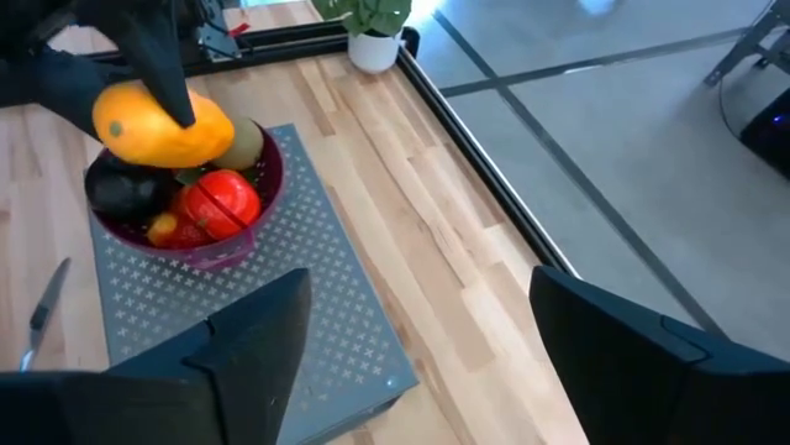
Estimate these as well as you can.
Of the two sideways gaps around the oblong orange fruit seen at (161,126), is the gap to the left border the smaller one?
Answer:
Yes
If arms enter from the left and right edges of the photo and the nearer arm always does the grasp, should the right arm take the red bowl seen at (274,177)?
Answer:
No
